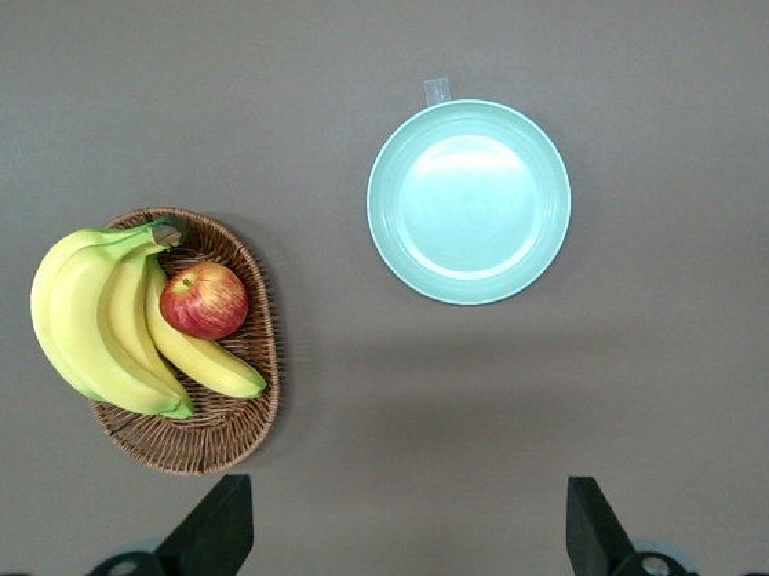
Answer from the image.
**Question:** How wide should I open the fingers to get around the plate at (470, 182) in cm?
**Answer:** 19.7 cm

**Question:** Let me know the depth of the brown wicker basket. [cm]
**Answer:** 57.1 cm

